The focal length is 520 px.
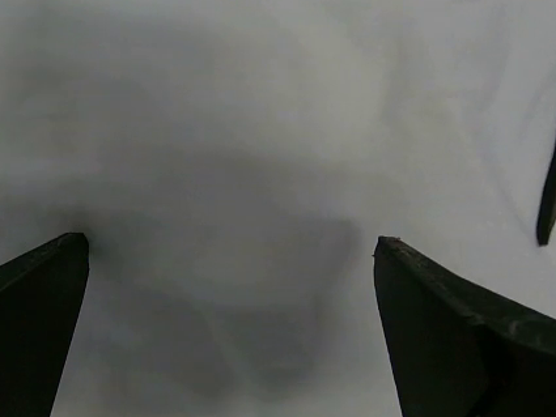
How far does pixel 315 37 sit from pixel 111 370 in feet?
0.412

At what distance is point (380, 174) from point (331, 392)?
85mm

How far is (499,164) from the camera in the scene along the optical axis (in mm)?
167

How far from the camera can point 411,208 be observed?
167mm

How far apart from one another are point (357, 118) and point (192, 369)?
0.331 ft

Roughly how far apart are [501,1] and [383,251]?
0.079 metres

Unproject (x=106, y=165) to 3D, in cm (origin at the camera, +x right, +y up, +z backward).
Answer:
(-4.9, 1.2, -14.5)

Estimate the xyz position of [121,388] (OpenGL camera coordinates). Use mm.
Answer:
(-54, -62, -175)

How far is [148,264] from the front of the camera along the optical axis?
0.159 meters

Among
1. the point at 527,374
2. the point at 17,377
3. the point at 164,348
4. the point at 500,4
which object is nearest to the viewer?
the point at 527,374

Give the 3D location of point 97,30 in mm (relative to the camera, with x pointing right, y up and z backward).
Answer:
(-47, 47, -130)

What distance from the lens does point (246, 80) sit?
14.4 centimetres

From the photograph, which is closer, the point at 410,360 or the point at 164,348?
the point at 410,360

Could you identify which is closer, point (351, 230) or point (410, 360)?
point (410, 360)

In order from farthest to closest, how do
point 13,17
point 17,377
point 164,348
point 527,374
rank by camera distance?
point 164,348 > point 13,17 > point 17,377 > point 527,374

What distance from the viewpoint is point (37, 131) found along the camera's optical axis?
0.137 meters

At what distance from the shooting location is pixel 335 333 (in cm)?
18.2

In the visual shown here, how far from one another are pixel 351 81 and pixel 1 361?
0.373 ft

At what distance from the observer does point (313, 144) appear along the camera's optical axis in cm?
15.5

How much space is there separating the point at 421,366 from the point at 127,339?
99mm

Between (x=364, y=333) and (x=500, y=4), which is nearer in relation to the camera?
(x=500, y=4)

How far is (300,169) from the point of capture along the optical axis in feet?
0.516

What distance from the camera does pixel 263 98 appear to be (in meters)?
0.147
